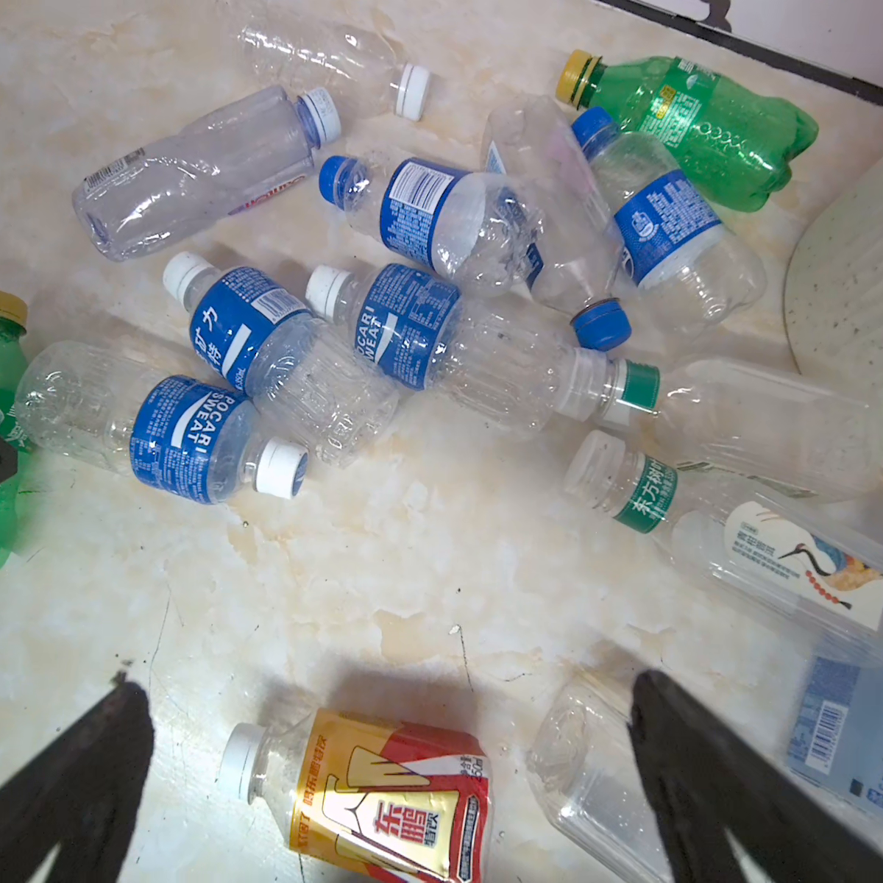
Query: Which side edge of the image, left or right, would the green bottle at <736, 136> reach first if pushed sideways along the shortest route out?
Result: right
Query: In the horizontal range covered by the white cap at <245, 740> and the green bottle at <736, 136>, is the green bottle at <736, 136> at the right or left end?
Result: right
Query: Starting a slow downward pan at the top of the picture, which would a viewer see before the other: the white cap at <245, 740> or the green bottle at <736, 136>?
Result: the green bottle
